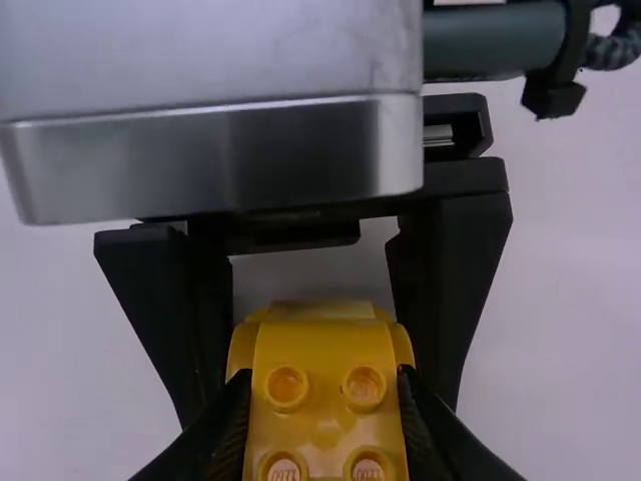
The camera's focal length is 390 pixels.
Operator: Tell me the distance from the viewpoint to the spot at (163, 84).
1) 2.8 centimeters 2) 4.7 centimeters
Robot: 2)
Operator: Tell me which of the spot at (509, 271) and the spot at (160, 311) sits nearer to the lens.
1) the spot at (160, 311) 2) the spot at (509, 271)
Robot: 1)
Operator: I'm wondering how far the spot at (160, 311) is from the spot at (587, 365).
1) 14.9 centimeters 2) 32.7 centimeters
Robot: 1)
